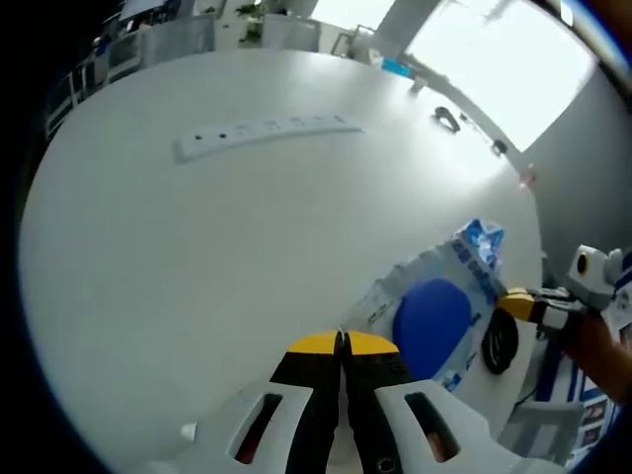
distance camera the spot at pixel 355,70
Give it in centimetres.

60 cm

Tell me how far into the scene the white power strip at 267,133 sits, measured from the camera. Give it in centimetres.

25 cm

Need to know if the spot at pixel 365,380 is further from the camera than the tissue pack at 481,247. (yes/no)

no

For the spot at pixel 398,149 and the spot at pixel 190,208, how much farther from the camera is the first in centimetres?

19 cm

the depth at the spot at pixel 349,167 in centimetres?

27 cm

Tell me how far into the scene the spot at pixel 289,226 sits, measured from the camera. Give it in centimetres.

19 cm

